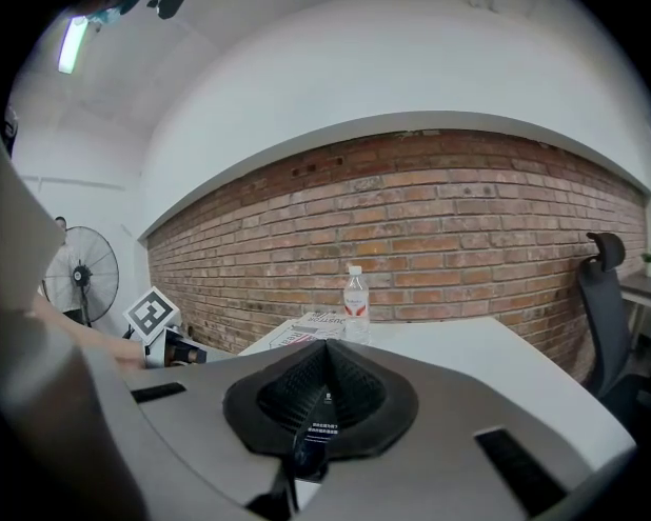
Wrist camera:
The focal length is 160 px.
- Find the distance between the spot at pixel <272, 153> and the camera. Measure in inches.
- Looks like 21.4 in.
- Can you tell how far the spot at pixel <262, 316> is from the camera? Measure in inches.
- Looks like 28.9 in.
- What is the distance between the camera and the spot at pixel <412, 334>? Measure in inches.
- 17.5 in from the camera.
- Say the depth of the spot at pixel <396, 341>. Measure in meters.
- That's 0.425 m.
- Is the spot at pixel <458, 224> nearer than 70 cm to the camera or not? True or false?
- True.
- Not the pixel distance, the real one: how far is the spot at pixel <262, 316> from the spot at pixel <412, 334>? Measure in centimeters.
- Just about 65.5 cm.
